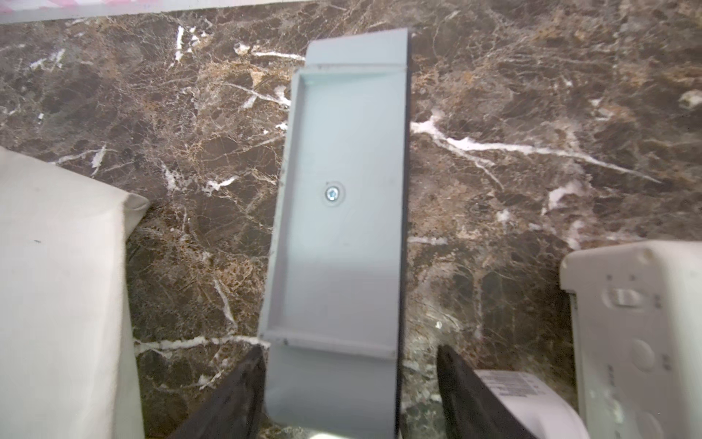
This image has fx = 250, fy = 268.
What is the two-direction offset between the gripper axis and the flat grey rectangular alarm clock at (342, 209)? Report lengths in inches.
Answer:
left: 0.1in, up: 2.2in
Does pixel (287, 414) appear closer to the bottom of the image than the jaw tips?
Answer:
yes
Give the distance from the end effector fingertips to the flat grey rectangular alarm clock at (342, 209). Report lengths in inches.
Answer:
approximately 2.2in
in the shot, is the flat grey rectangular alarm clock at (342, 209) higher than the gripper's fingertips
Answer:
yes
